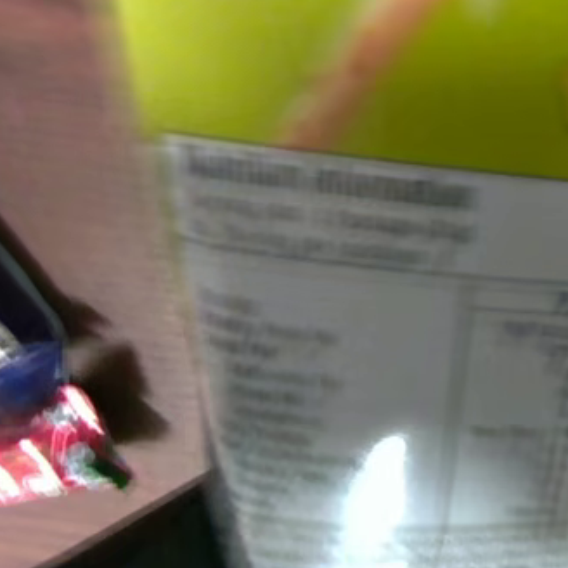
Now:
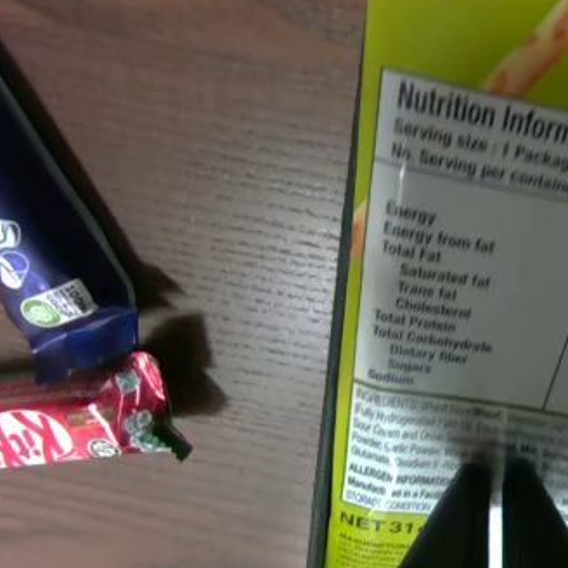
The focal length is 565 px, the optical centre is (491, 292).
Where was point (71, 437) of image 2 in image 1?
[10, 474]
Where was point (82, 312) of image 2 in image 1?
[3, 350]
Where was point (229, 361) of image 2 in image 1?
[165, 386]
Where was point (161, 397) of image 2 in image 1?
[96, 428]
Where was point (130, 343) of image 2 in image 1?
[54, 378]
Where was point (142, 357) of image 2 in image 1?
[71, 391]
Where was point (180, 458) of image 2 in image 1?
[121, 487]
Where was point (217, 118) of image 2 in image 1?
[120, 148]
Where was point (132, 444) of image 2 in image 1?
[70, 476]
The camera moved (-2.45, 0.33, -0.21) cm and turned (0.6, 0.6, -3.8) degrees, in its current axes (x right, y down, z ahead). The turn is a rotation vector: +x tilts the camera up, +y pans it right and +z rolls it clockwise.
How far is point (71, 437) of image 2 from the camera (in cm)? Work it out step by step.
Same point in image 1: (10, 474)
Lens distortion: too large to triangulate
Estimated depth ≈ 16.7 cm
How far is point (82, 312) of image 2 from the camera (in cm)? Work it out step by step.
Same point in image 1: (3, 350)
Lens distortion: too large to triangulate
Estimated depth ≈ 15.5 cm
